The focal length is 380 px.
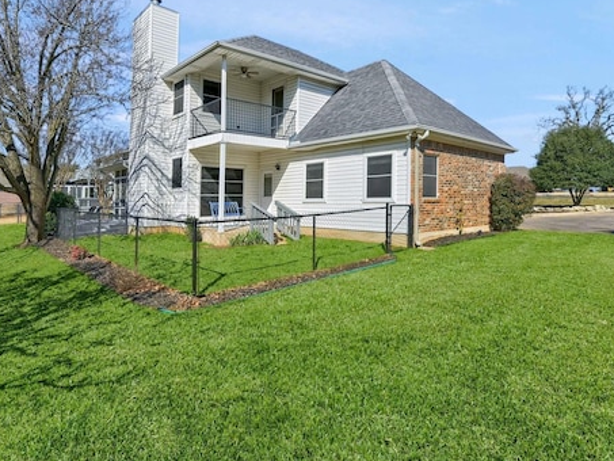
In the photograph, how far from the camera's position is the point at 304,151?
13.3 m

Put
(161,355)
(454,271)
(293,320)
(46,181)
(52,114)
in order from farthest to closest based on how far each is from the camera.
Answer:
(46,181) > (52,114) > (454,271) > (293,320) > (161,355)

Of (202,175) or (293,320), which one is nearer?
(293,320)

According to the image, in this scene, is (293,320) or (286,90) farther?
(286,90)

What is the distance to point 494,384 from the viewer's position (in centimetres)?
328

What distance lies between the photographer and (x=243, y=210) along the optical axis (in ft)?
49.5

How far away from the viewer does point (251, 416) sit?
282 cm

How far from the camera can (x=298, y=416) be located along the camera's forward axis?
283 cm

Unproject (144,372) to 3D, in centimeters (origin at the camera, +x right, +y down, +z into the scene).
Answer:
(-148, 127, 347)

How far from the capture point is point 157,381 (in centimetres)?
330

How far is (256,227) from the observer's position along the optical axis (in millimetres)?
12664

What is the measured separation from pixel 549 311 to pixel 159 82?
46.9 feet

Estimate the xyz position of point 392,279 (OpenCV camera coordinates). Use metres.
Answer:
(1.44, 0.83, 6.74)

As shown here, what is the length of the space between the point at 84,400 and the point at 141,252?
7.63 meters

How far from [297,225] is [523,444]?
32.8 ft

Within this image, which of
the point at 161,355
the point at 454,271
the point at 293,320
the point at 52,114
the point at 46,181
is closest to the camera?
the point at 161,355

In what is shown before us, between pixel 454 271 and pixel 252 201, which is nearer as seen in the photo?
pixel 454 271

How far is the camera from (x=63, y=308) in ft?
18.0

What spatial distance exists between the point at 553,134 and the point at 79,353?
39595mm

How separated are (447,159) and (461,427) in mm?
10174

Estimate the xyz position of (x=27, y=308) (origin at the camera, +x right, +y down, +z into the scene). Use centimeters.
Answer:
(-410, 113, 547)

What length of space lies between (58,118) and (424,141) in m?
10.2

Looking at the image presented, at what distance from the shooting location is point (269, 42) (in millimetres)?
15558
